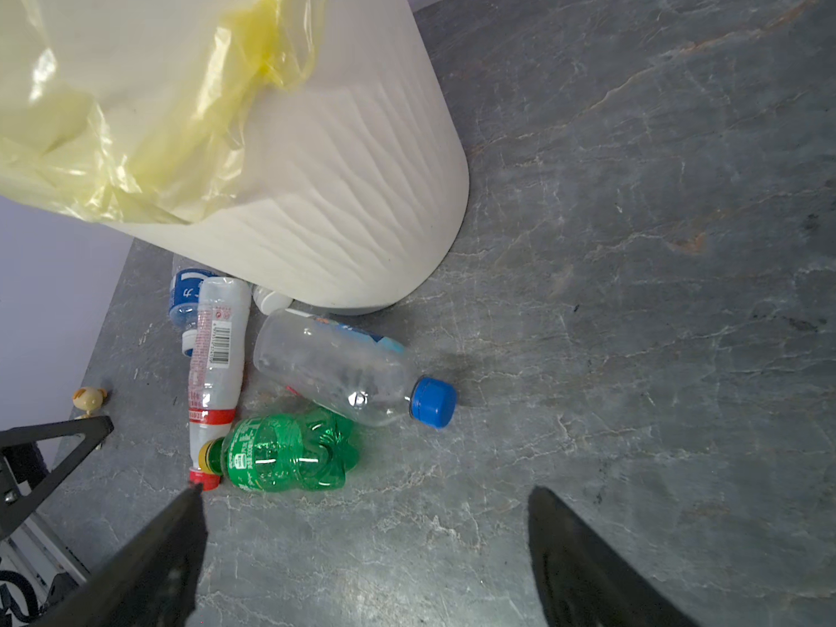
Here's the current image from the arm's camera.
Question: Would you say my fingertips are to the right of the blue cap located at <435, 394>?
Answer: no

Question: To bring the red cap located at <212, 482> to the blue cap located at <435, 394>, should the robot move it toward the left or the right side of the image?
Answer: right

Question: Would the gripper's fingertips stop short of the barcode on a forward move of 200 mm?
Answer: yes

Question: To reach the barcode, which way would the blue cap located at <435, 394> need to slide across the image, right or left?
Answer: left

Question: Which way, up or down in the image, would the barcode have to slide to end up at the red cap located at <212, 482>?
Answer: down

Question: From the camera's point of view, does the red cap located at <212, 482> need to move closer or farther to get to the blue cap located at <435, 394>?
Answer: closer

